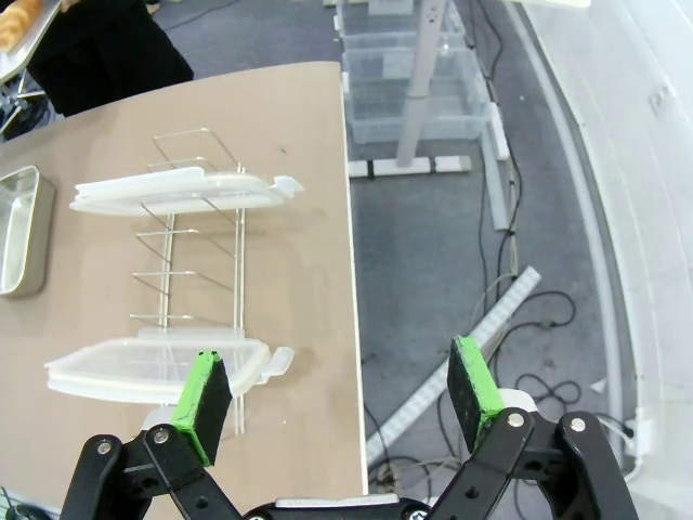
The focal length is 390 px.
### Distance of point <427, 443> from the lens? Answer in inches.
48.2in.

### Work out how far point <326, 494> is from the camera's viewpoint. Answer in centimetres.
36.1cm.

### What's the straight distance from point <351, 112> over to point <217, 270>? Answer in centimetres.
122.5cm.

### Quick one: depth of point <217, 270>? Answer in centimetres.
44.0cm.

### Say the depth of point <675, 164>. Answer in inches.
33.3in.

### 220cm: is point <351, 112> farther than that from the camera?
No.

